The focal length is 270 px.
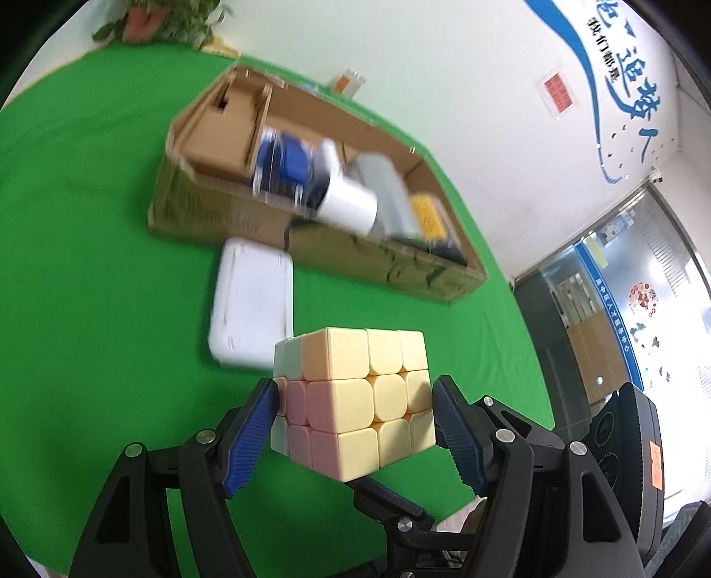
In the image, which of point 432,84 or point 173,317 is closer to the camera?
point 173,317

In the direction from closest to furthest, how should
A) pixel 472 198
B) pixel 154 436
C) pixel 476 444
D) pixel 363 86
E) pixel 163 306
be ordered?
pixel 476 444
pixel 154 436
pixel 163 306
pixel 363 86
pixel 472 198

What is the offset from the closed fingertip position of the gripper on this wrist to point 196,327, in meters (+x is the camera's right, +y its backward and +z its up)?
(-0.130, -0.065, 0.017)

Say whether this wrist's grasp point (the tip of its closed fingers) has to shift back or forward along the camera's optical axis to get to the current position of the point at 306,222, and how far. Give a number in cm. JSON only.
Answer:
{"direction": "forward", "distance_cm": 11.7}

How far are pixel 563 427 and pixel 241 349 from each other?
9.827 feet

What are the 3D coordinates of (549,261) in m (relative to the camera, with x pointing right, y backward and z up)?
(2.030, -2.324, 0.464)

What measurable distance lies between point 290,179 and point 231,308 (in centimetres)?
13.8

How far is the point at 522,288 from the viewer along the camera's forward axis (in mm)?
2583

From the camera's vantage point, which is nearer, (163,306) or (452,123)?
(163,306)

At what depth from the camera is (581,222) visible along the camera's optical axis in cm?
185.8

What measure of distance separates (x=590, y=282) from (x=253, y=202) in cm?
295.6

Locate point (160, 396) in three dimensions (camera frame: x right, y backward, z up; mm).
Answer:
(-140, -151, -65)

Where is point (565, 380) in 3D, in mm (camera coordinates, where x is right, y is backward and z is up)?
(2071, -2030, -745)

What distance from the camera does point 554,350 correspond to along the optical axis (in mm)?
2194

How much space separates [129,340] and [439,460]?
13.43 inches

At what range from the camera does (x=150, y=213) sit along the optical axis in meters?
0.190

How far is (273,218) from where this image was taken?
231mm

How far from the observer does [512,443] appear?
0.204ft

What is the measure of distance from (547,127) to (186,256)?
1.719 meters

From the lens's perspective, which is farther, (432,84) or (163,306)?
(432,84)

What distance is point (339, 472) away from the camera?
80 millimetres

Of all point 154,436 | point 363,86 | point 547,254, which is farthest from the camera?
point 547,254

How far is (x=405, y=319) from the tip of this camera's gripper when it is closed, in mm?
251

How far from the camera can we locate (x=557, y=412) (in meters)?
2.022

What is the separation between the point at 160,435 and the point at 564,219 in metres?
2.704

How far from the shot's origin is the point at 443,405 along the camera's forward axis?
9.5 centimetres

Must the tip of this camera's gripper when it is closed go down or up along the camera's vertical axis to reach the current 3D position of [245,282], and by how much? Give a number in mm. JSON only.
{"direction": "up", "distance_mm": 54}
